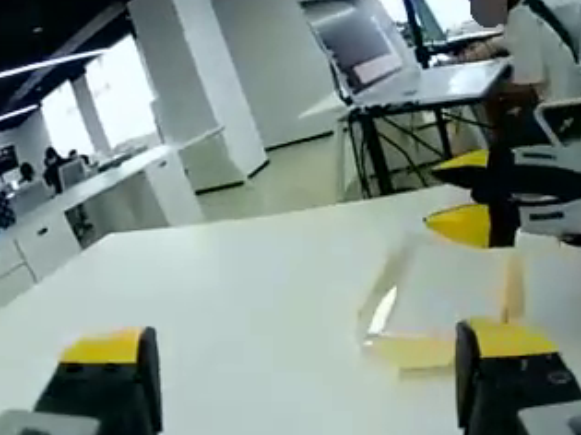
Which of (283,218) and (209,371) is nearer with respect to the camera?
(209,371)

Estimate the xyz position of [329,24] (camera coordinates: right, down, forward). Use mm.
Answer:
(77, -384, 710)

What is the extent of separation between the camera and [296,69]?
15.146ft

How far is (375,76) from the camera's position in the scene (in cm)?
75.2

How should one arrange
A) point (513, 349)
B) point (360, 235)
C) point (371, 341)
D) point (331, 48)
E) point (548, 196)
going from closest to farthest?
point (513, 349) < point (548, 196) < point (371, 341) < point (360, 235) < point (331, 48)

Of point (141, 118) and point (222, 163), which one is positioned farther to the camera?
point (141, 118)

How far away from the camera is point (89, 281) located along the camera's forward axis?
2.588 ft

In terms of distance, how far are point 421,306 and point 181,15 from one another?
4.359 metres

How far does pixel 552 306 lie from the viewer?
28.6cm

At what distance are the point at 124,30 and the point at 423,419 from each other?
584.6 centimetres

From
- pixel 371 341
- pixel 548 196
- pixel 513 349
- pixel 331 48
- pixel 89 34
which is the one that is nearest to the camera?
pixel 513 349

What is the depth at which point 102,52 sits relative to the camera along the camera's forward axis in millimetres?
4901

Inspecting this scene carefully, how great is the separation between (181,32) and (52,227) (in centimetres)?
273.5

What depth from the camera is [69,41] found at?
4.262 m

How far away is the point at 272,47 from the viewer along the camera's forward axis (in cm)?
461.0

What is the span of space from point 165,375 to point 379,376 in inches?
9.53

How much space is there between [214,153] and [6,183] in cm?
279.5

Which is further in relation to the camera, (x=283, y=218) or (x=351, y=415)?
(x=283, y=218)

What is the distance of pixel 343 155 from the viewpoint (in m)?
2.419

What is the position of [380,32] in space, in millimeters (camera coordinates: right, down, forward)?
(214, -431, 823)

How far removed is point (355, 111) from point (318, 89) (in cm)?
416.8

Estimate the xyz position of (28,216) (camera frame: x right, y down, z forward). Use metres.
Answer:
(-2.048, 0.086, 2.563)

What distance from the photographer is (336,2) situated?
0.748 m
